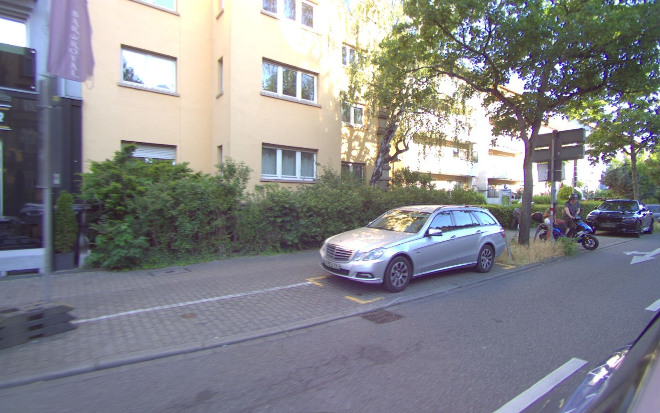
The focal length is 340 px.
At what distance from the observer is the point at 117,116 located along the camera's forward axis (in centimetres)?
1134

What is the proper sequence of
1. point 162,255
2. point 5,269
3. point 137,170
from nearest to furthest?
point 5,269 < point 162,255 < point 137,170

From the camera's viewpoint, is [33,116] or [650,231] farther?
[650,231]

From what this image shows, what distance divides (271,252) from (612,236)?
14.9 metres

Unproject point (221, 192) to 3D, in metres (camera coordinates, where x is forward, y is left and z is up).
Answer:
(9.90, 3.03, 0.29)

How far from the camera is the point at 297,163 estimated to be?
13492 millimetres

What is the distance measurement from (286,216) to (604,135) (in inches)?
792

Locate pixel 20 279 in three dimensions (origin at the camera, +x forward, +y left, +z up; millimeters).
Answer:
(6351, 5674, -1387)

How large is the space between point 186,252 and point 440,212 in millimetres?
6076

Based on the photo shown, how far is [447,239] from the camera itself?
6802 millimetres

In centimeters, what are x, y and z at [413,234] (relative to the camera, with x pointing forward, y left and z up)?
(643, -165, -57)

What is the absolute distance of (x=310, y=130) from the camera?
13.6 m

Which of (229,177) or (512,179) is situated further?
(512,179)

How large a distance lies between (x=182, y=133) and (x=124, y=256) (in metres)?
6.29

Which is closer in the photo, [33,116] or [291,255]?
[291,255]

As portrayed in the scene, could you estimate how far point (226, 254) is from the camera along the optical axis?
8997 mm

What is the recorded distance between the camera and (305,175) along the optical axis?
13.7 m

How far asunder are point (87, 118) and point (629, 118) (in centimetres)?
2470

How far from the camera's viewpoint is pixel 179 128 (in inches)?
492

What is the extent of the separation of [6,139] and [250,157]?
6.80 m

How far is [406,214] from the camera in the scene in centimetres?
771

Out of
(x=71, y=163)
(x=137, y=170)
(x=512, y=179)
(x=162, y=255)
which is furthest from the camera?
(x=512, y=179)

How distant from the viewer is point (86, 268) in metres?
7.26
